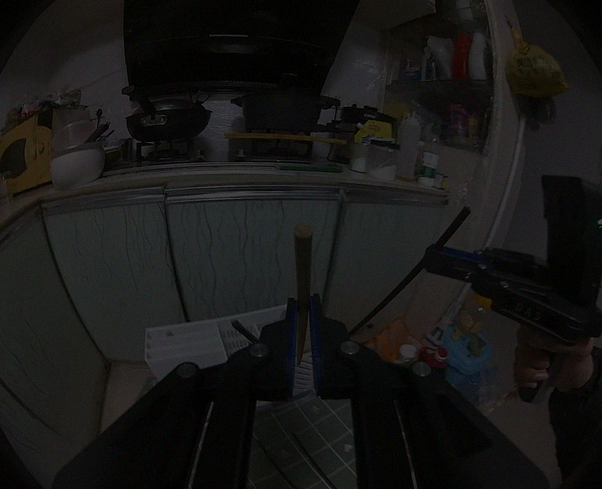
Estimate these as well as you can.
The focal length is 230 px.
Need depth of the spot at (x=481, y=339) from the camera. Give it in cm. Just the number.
68.6

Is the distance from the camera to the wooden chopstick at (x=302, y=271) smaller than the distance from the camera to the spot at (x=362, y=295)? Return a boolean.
true

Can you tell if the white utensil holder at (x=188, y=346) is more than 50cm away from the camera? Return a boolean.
false

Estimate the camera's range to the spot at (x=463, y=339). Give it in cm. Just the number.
74.1

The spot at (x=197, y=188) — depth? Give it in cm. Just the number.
48.7

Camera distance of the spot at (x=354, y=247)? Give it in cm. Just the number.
67.4

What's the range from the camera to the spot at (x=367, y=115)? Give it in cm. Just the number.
79.2

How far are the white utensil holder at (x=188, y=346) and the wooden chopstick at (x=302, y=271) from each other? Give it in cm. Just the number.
23.0

